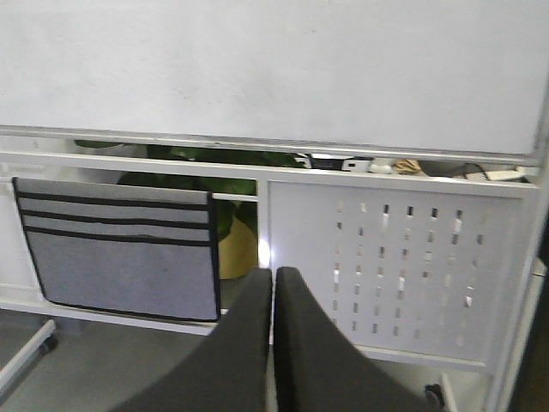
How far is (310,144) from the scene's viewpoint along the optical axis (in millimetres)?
746

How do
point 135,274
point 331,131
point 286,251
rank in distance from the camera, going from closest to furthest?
point 331,131, point 286,251, point 135,274

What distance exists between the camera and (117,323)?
94.9cm

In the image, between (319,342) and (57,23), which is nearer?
(319,342)

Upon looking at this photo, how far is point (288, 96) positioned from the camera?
72.2cm

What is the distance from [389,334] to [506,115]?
46.8cm

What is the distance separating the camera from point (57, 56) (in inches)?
29.90

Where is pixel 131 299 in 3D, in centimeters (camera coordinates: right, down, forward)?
(-30.6, 23.3, 93.0)

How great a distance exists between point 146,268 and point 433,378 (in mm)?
1002

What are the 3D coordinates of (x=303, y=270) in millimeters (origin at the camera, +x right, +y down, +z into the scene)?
(61, 156, 847)

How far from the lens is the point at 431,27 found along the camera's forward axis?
65.5 centimetres

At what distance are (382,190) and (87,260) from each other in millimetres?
624

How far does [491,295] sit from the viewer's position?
0.795 m

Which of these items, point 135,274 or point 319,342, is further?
point 135,274

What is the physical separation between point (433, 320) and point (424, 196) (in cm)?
26.3

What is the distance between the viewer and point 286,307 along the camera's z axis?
0.093 meters

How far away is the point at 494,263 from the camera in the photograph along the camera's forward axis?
771 millimetres

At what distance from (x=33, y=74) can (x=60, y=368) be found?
3.244 ft

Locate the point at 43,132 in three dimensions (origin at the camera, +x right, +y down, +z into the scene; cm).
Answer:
(-43.3, -11.4, 81.2)

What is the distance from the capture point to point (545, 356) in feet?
2.587

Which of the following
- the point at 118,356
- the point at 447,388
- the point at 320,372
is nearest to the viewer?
the point at 320,372

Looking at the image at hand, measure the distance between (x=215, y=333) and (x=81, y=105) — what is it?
804mm

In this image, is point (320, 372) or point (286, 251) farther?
point (286, 251)
